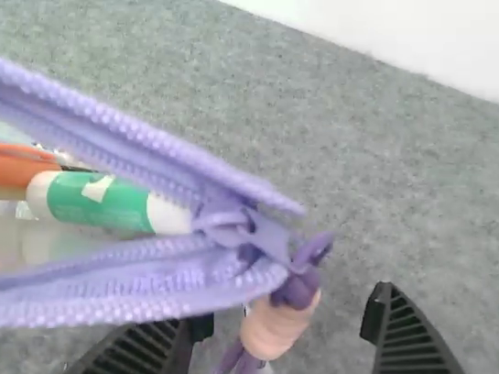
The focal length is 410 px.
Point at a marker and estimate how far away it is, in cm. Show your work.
Position in the image: (5, 165)
Edges: (18, 187), (20, 145)
Size in the image = √((20 − 18)² + (187 − 145)²) = 42 px
Physical size ≈ 1.6 cm
Distance = focal length × physical size / size in the image = 410 × 1.6 / 42 = 15.6 cm
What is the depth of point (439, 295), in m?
0.26
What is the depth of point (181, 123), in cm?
31.2
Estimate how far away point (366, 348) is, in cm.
23.5
